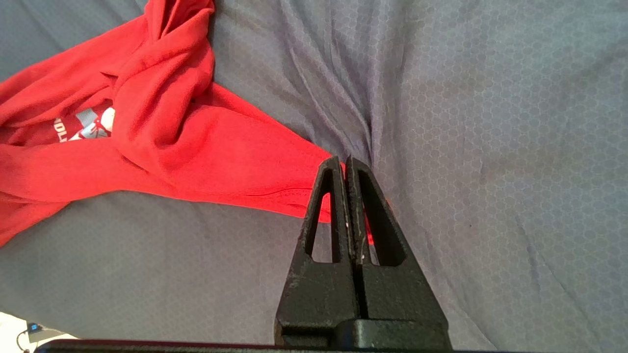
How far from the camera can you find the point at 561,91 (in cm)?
24.2

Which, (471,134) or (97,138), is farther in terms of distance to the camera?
(97,138)

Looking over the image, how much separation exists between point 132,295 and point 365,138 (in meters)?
0.299

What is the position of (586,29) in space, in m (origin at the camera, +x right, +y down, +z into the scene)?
(0.209, -0.115, 0.241)

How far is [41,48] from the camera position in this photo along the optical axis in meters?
0.403

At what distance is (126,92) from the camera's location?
0.951 ft

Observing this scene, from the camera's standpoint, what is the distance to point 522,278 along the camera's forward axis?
245mm

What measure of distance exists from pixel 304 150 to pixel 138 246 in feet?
0.716

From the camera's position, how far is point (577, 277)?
0.235 meters

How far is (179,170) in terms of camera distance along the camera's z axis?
0.288 m

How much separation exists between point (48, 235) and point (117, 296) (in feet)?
0.398

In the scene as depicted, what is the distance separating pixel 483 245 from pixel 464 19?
192 mm

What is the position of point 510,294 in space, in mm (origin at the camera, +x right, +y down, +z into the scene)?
(153, 91, 246)

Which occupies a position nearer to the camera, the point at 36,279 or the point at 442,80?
the point at 442,80

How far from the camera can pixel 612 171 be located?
0.759 ft

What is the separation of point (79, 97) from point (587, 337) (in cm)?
50.8

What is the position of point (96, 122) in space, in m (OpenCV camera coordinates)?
(-0.234, -0.059, 0.335)

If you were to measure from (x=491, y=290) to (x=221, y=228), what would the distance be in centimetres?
24.7

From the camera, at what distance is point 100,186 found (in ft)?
1.055

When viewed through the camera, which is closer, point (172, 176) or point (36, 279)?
point (172, 176)

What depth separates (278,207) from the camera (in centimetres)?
27.5
